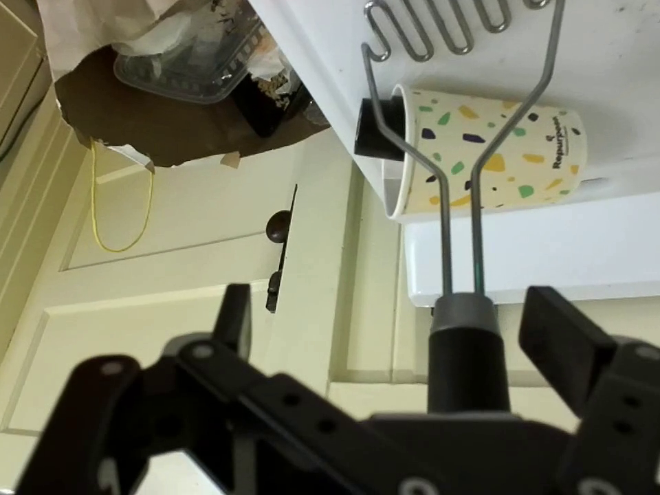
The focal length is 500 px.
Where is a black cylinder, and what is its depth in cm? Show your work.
Position in the image: (467, 387)
Edge pixels: (428, 371), (505, 368)
Size in the image = sqrt((505 - 428)^2 + (371 - 368)^2) = 77 px
Physical size ≈ 2.5 cm
Depth = focal length * physical size / size in the image = 500 * 2.5 / 77 = 16.2 cm
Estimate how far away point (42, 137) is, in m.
1.405
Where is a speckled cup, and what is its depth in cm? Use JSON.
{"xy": [531, 172], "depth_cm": 30.0}
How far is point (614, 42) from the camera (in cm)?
28.1
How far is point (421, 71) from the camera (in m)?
0.317
